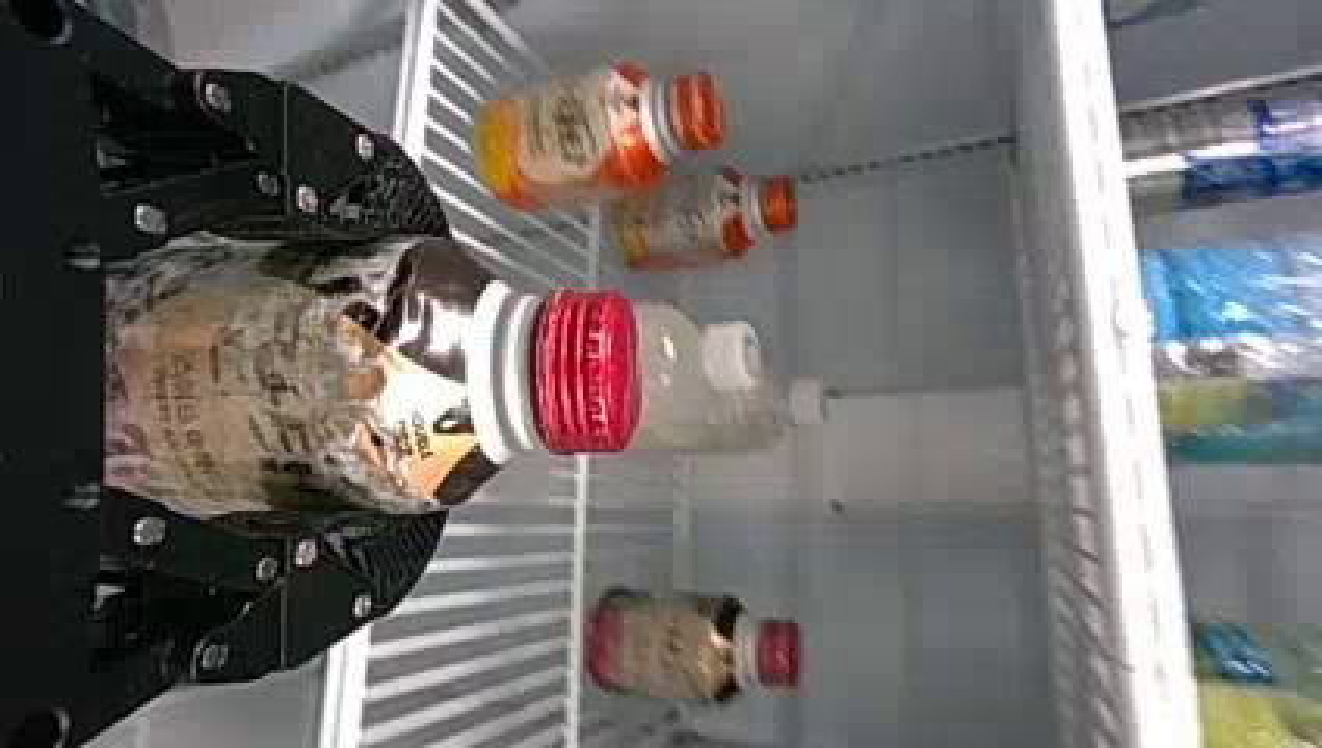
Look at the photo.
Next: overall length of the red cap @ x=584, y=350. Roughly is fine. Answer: 38 mm.
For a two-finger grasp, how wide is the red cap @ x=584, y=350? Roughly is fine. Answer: 24 mm.
